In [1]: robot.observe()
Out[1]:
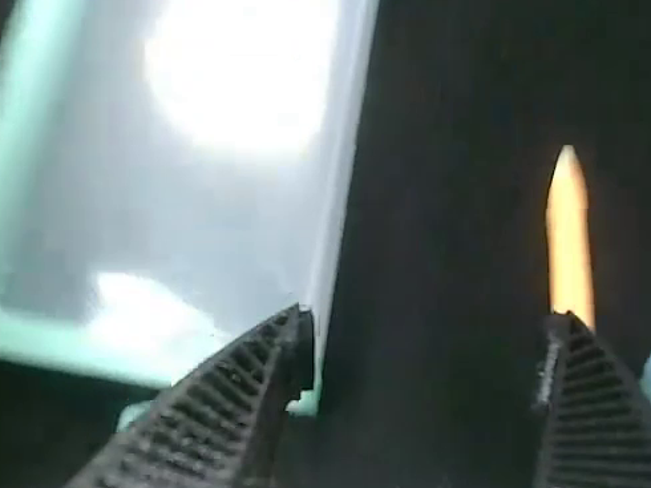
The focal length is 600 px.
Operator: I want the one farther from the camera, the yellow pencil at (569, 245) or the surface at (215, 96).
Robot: the surface at (215, 96)
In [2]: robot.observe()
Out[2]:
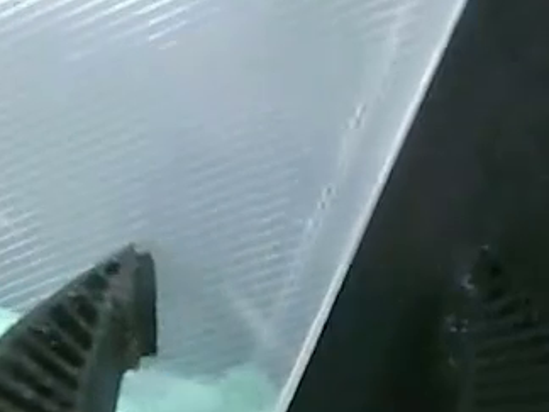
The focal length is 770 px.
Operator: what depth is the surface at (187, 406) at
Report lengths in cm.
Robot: about 14.5 centimeters
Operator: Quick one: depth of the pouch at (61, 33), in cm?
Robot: about 12.3 centimeters
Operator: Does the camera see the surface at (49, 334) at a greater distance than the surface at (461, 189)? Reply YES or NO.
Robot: NO
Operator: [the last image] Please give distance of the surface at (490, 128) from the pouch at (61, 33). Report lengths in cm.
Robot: about 7.3 centimeters
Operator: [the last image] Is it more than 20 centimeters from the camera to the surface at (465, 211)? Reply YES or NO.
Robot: NO
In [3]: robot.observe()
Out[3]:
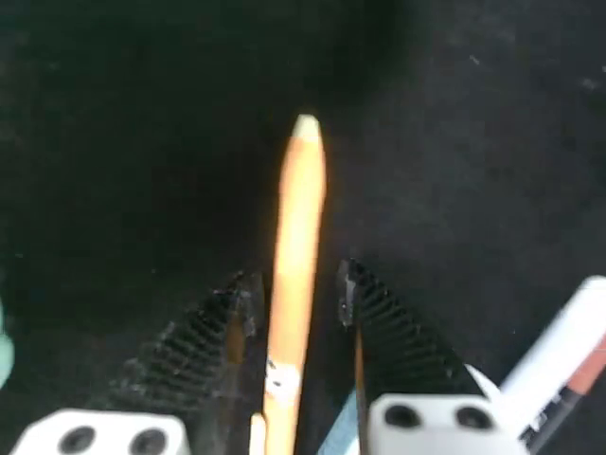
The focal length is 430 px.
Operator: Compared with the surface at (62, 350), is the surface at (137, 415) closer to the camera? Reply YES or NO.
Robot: YES
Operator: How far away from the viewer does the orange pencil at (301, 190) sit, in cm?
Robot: about 10.9 centimeters
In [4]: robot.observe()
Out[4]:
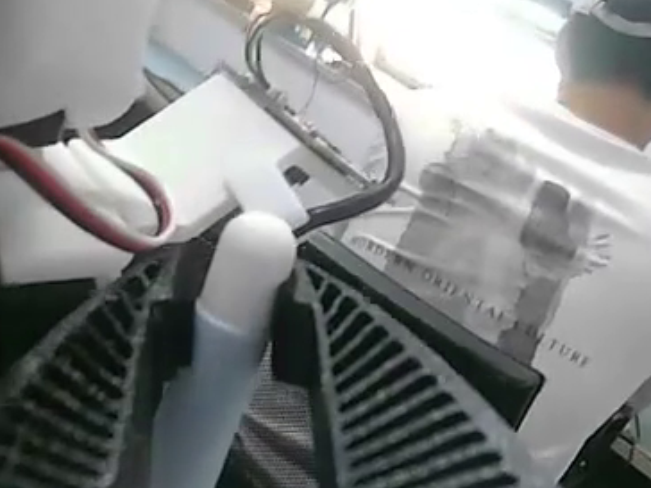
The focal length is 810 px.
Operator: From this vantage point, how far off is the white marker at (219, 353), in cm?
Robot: about 13.1 centimeters
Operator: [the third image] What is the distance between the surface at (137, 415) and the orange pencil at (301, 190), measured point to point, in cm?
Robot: about 6.1 centimeters
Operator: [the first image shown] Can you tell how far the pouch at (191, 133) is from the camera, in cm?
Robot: about 20.7 centimeters
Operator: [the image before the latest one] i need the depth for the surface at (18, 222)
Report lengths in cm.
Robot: about 11.7 centimeters
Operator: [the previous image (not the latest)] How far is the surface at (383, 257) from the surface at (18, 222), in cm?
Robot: about 10.2 centimeters
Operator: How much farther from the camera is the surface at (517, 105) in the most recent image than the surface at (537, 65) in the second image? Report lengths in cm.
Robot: 72.4 centimeters
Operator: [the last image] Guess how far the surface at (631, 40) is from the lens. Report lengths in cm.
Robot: about 82.0 centimeters
